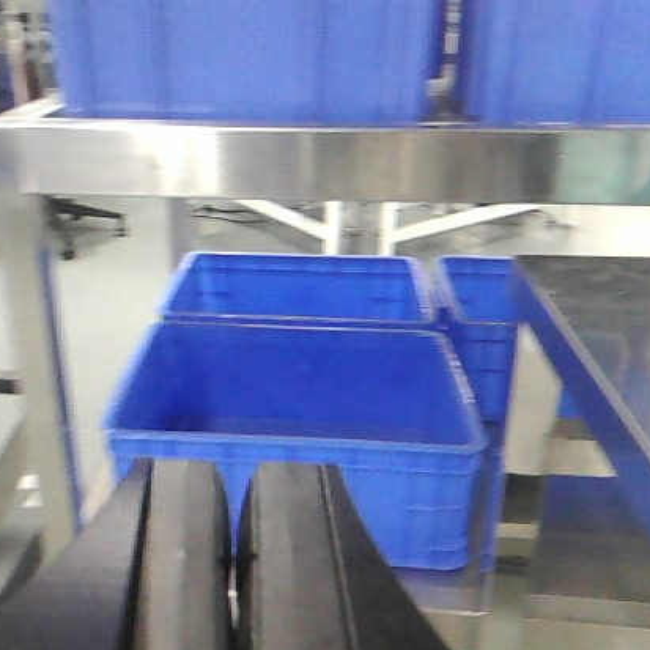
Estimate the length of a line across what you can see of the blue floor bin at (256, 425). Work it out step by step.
True span ≈ 40.1 cm
Opposite edges: (113, 404), (480, 459)
Apparent span = √((480 − 113)² + (459 − 404)²) = 371 px
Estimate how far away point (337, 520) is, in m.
0.096
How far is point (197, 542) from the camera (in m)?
0.094
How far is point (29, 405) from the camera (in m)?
0.754
